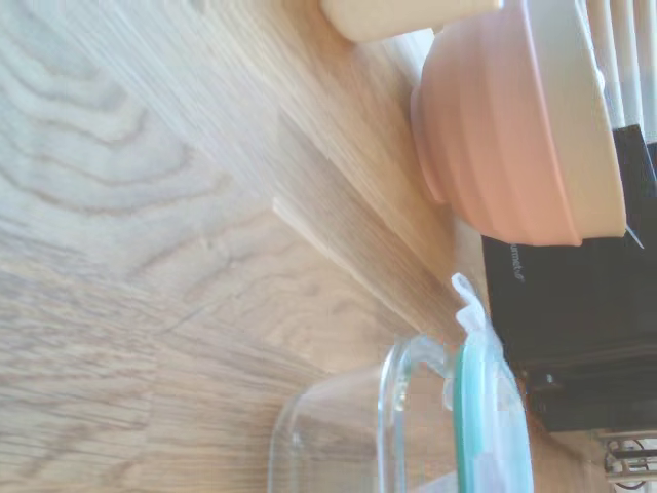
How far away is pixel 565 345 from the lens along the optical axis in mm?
547

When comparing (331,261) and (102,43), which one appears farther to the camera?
(331,261)

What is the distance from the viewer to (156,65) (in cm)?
19.0

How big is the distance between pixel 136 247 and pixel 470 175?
0.279 m

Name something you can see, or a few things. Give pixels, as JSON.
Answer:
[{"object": "container wall", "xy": [338, 432]}]

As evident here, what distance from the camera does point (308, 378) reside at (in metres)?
0.243

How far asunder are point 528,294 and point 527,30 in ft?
0.911

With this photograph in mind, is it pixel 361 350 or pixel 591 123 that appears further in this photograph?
pixel 591 123

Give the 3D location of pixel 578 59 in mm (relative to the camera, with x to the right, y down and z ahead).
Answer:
(136, -108, 351)

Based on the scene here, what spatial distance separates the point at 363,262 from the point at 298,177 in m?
0.070

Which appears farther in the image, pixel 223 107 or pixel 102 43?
pixel 223 107

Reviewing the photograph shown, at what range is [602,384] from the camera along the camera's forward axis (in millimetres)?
586

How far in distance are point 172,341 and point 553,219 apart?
0.297 meters

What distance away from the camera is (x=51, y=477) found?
13.4 cm

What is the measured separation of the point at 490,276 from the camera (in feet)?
1.950

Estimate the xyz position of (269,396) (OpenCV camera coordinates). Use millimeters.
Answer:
(-24, 51, 216)

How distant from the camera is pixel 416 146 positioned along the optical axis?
0.447 meters

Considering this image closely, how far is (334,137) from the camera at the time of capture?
31.1cm
